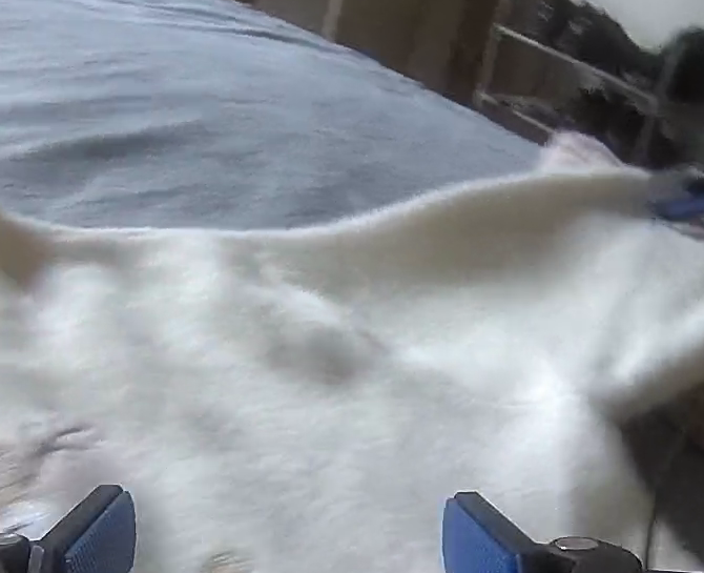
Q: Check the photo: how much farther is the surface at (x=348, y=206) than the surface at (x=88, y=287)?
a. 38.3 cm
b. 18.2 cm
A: b
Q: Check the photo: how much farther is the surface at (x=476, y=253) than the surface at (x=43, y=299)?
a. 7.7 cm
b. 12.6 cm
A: a
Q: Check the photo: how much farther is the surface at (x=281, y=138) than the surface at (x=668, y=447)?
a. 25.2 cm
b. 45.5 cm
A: a
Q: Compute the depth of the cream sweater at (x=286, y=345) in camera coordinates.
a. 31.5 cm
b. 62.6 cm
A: a
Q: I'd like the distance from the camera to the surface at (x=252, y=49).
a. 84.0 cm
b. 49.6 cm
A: a
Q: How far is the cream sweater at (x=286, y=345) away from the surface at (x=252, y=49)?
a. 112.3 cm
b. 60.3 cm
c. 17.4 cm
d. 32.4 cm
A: b
